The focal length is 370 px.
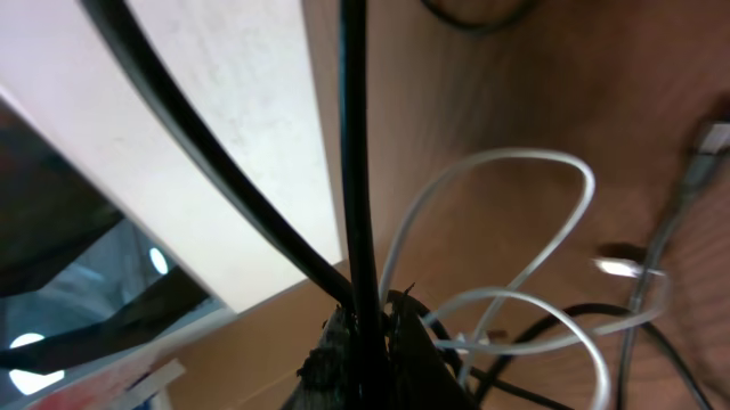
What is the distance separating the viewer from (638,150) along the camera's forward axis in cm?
16.6

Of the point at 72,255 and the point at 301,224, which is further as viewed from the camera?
the point at 72,255

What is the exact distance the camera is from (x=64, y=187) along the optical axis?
3.708ft

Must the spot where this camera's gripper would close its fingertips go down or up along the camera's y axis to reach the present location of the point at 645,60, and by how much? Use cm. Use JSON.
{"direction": "up", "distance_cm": 9.3}

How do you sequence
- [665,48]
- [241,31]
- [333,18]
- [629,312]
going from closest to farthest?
1. [665,48]
2. [629,312]
3. [333,18]
4. [241,31]

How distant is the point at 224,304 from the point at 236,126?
1.984 feet

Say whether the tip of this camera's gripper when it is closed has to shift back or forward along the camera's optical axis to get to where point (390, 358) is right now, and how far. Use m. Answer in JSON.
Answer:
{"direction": "back", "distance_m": 0.024}

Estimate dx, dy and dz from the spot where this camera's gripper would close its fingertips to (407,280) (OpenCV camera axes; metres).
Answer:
(0.074, 0.089, 0.497)

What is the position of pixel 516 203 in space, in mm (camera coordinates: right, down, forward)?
(109, 0, 261)

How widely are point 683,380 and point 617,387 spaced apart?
56mm

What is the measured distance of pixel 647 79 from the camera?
0.150 meters

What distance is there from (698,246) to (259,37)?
502mm

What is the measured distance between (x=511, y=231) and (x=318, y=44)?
35.8cm

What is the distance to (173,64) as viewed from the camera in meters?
0.468

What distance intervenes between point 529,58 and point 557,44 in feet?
0.063

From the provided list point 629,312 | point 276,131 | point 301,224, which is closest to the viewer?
point 629,312

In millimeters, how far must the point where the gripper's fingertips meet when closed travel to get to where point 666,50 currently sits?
157

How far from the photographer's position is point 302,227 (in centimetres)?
89.5

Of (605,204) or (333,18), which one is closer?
(605,204)

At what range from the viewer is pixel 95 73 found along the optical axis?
0.433 m

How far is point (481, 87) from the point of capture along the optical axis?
242 millimetres

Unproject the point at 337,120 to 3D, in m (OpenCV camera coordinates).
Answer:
(-0.037, -0.127, 0.567)

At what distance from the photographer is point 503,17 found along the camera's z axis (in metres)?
0.202

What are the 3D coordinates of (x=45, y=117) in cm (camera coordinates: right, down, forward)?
(-38.3, -10.4, 44.4)

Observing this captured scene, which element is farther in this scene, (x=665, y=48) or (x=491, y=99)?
(x=491, y=99)

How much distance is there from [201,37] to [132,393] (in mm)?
951

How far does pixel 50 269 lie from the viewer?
38.71 inches
